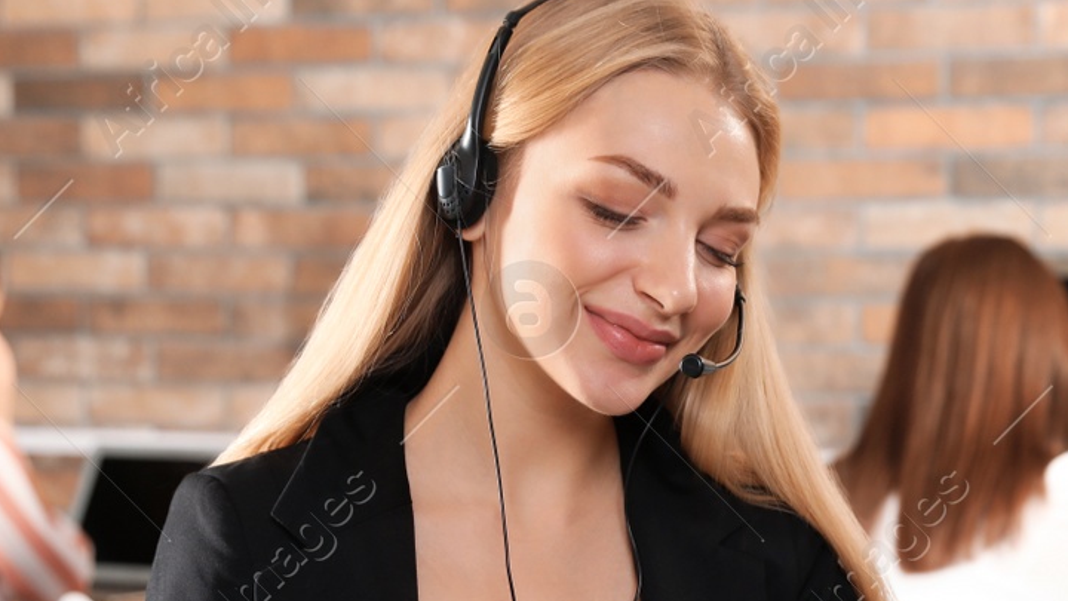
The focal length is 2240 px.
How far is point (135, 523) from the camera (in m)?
3.814
